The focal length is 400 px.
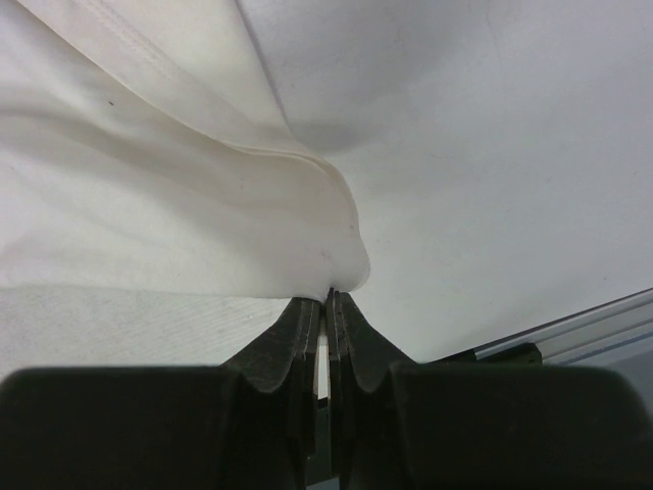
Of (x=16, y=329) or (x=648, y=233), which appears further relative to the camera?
(x=648, y=233)

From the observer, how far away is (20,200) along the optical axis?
0.208 m

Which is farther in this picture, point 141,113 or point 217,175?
point 217,175

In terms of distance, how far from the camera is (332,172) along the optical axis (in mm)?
219

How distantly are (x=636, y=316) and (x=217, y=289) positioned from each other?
1.151 ft

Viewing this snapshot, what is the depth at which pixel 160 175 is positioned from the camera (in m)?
0.207

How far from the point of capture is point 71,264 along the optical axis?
0.772 ft

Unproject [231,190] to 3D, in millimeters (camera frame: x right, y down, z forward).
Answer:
(-50, -29, 215)

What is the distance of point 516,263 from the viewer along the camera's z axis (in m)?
0.283

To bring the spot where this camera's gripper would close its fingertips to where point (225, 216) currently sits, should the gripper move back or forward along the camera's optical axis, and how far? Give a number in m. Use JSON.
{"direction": "forward", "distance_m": 0.071}

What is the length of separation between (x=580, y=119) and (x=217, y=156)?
7.86 inches

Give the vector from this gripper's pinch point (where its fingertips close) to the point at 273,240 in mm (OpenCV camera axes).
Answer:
(-25, -21, 76)

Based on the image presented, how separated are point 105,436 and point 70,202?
0.723ft

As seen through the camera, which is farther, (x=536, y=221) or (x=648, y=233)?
(x=648, y=233)

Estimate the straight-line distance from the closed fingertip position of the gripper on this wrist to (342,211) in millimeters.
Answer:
88

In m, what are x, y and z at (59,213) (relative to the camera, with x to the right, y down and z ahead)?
(-0.143, -0.016, 0.215)

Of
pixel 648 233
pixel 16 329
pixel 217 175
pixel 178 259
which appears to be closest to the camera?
pixel 217 175

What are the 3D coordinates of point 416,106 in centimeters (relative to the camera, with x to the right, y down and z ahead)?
(4.7, -7.0, 20.5)

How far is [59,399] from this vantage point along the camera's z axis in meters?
0.031

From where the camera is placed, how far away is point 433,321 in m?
0.308

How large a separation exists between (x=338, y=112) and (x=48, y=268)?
0.191 metres

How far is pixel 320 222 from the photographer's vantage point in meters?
0.225

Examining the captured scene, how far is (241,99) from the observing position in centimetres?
19.1

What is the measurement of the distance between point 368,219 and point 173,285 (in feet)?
0.422

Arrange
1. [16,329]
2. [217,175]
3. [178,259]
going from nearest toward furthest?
[217,175]
[178,259]
[16,329]

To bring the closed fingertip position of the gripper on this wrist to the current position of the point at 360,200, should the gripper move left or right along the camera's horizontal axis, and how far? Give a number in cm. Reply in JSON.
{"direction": "right", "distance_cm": 2.4}

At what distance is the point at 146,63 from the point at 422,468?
19.6 cm
